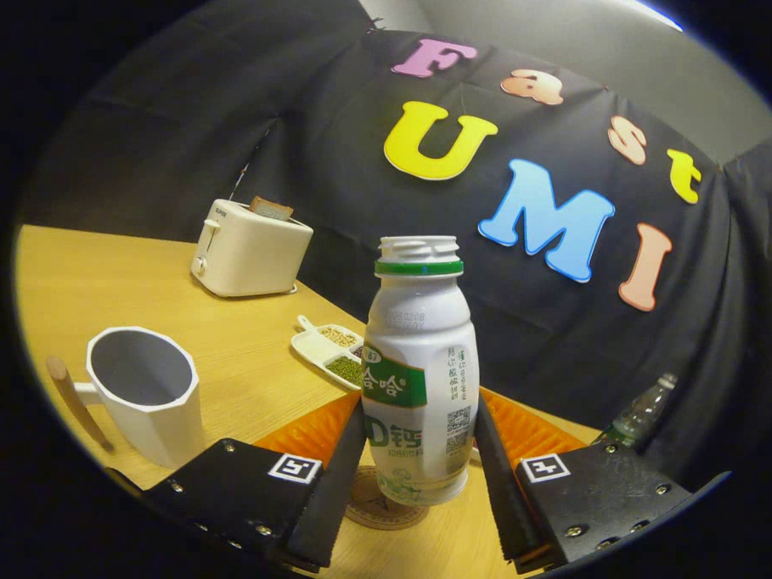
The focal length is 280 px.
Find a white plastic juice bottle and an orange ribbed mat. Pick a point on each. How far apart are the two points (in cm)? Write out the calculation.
White plastic juice bottle: at (422, 342), depth ~ 10.2 cm
Orange ribbed mat: at (307, 435), depth ~ 9.0 cm
Difference across the image ~ 6.5 cm
Depth difference = 10.2 - 9.0 = 1.2 cm
Straight-line distance = sqrt(difference across the image**2 + depth difference**2) = sqrt(6.5**2 + 1.2**2) = 6.6 cm
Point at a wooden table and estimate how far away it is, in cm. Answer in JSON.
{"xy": [249, 367], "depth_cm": 29.3}
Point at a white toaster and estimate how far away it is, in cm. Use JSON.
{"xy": [249, 252], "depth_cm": 45.4}
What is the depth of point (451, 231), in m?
0.79
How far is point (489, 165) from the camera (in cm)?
77.4
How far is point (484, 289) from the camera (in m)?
0.77
